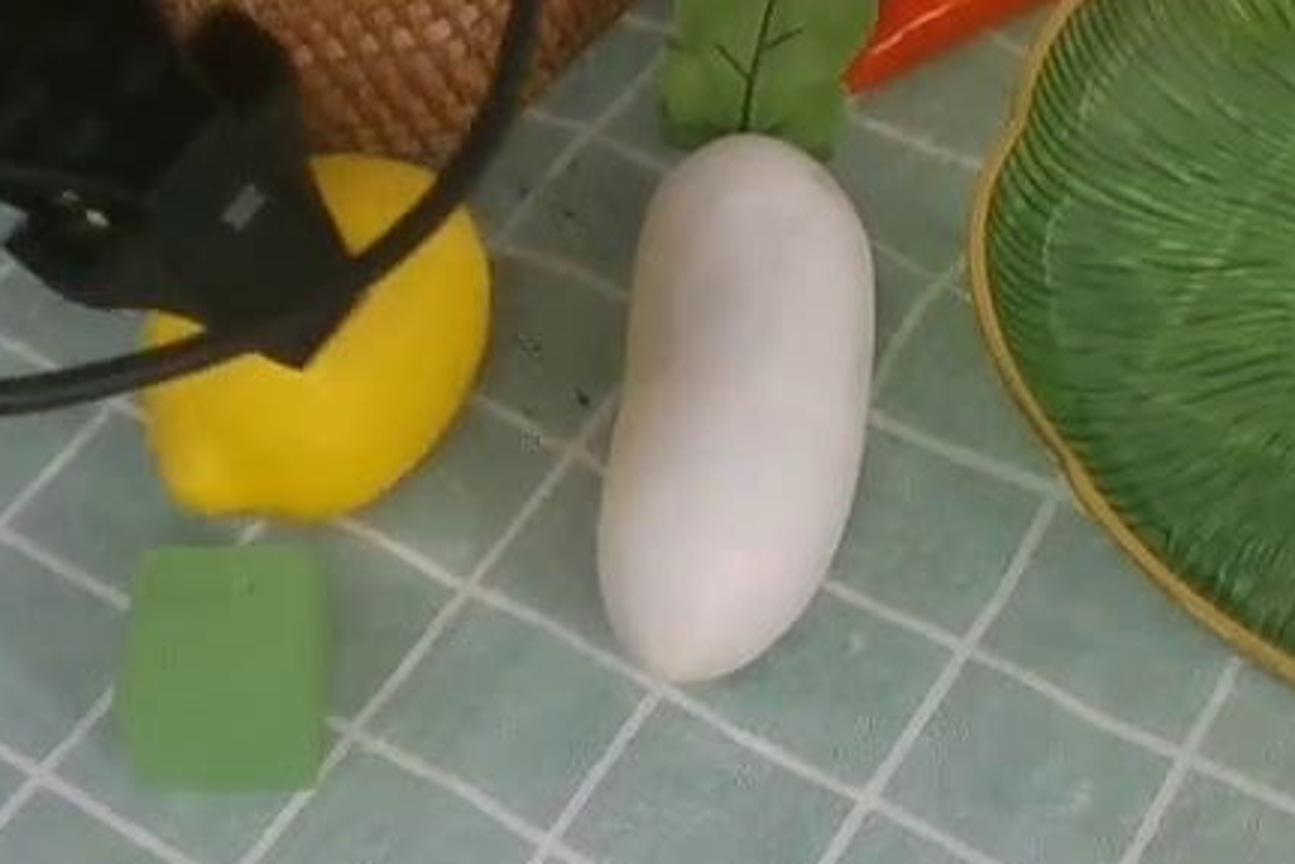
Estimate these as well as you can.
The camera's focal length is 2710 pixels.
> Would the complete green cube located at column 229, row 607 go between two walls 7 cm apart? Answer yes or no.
yes
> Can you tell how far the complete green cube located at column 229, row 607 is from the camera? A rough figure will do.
It's roughly 52 cm from the lens.
